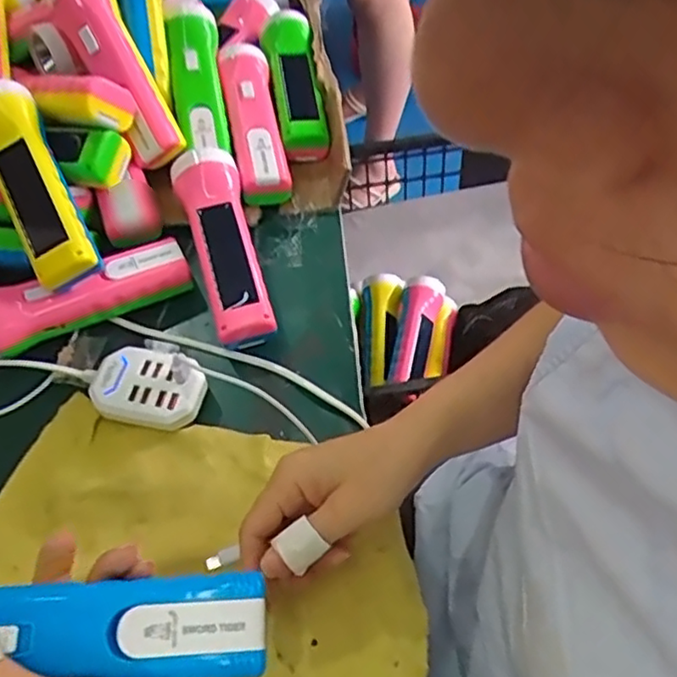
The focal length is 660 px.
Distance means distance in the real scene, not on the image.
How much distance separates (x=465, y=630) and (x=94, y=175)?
1.399 ft

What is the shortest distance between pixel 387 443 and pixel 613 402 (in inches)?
5.81

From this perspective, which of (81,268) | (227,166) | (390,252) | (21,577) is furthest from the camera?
(390,252)

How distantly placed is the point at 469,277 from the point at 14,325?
2.106 feet

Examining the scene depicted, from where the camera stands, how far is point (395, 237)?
39.68 inches

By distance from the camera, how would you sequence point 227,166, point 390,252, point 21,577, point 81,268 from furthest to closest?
point 390,252, point 227,166, point 81,268, point 21,577

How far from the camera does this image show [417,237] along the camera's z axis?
1.011 meters

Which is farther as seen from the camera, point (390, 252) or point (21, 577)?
point (390, 252)

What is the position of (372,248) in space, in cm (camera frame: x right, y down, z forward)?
(5.2, -13.7, 99.9)

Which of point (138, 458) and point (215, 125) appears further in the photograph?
point (215, 125)

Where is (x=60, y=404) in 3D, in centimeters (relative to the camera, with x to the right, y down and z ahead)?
(-19.7, 4.7, 46.6)

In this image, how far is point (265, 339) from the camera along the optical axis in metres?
0.490

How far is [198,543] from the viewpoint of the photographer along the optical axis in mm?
414

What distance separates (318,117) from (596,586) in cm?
44.5

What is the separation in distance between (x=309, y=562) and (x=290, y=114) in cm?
39.6

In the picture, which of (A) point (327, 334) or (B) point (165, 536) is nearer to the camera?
(B) point (165, 536)

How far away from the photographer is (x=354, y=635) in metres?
0.376

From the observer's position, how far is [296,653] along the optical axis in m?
0.369

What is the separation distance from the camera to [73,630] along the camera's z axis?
0.869 ft

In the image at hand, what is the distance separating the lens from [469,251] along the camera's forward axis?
3.150ft

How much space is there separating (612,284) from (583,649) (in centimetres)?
21.9

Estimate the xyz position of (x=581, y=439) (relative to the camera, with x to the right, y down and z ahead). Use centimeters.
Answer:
(10.1, 4.2, 27.3)

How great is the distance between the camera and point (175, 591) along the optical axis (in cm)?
28.0
